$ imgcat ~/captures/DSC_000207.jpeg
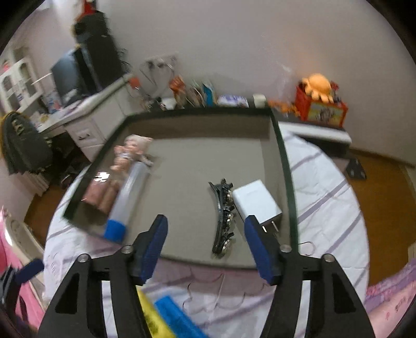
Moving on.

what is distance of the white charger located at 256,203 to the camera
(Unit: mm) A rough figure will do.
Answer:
~167 mm
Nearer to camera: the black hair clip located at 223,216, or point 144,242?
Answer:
point 144,242
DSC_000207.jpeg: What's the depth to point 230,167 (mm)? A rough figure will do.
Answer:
~234 mm
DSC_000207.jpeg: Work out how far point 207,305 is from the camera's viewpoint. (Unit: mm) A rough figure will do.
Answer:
~128 mm
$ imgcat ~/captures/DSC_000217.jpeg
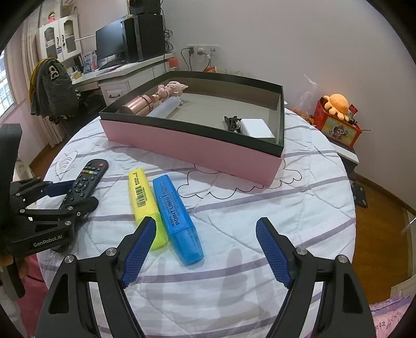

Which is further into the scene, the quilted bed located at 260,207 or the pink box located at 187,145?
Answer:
the pink box
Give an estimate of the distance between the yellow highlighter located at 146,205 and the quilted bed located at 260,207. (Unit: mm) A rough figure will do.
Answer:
~119 mm
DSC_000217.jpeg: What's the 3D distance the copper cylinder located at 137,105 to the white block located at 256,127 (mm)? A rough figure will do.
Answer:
~206 mm
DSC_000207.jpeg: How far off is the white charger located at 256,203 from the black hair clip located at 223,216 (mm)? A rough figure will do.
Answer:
~39 mm
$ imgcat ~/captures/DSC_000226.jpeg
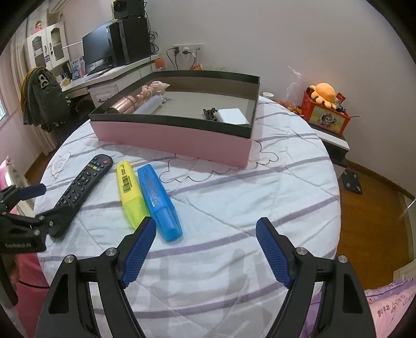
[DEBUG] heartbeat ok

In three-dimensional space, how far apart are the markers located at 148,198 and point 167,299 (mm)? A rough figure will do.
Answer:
~105 mm
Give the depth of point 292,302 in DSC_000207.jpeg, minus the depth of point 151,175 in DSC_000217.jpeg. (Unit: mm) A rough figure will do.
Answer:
-154 mm
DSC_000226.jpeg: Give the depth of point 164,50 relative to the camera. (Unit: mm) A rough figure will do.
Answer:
~953 mm
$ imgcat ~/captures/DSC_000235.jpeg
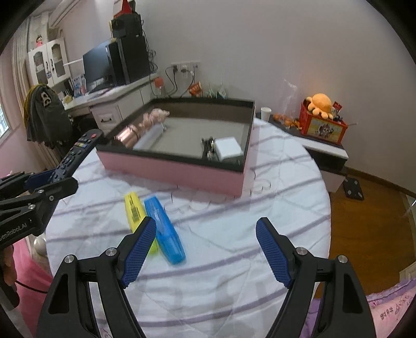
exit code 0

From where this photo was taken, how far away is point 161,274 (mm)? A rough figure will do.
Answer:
~153 mm
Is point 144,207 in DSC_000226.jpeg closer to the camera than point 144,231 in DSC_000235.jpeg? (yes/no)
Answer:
no
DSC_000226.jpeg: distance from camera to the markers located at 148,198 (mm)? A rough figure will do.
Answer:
~163 mm
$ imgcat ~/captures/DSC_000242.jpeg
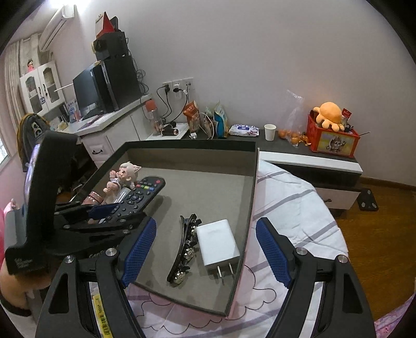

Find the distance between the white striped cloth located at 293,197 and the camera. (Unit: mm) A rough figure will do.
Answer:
~214 mm
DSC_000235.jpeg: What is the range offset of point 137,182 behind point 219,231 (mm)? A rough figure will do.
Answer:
~70 mm
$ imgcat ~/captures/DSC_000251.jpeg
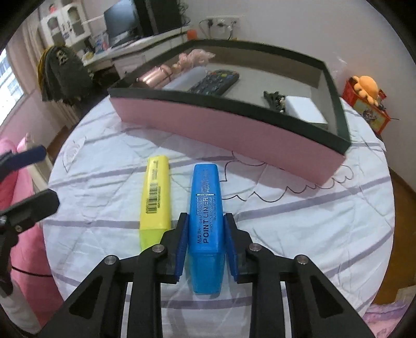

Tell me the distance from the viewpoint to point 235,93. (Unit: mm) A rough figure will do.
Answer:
~206 mm
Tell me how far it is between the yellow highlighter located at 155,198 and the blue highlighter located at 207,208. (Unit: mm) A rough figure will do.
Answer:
~44 mm
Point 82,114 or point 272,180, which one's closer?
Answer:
point 272,180
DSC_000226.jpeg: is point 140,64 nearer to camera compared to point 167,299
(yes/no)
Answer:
no
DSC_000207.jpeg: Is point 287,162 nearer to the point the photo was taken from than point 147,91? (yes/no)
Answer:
yes
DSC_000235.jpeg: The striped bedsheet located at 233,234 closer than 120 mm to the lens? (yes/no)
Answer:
no
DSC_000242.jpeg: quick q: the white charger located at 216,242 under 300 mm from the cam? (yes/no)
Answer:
yes
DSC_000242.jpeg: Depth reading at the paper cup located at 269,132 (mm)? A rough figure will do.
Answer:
~879 mm
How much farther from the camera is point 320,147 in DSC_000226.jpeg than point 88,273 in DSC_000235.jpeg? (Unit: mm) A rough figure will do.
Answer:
171 mm
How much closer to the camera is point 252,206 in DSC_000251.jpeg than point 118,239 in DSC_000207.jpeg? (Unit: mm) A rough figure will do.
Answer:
48 mm
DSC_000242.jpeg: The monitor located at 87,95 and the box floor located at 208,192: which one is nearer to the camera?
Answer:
the box floor
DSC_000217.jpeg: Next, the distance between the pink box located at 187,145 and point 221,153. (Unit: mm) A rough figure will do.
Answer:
~42 mm
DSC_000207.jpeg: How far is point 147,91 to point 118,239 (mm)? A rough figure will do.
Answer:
~1185 mm
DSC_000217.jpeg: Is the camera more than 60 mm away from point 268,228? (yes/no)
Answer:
yes
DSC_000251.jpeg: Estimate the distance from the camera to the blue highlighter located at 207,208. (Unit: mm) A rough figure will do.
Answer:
~115 mm
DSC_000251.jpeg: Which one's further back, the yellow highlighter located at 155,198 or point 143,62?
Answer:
point 143,62
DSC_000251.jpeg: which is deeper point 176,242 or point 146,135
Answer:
point 146,135
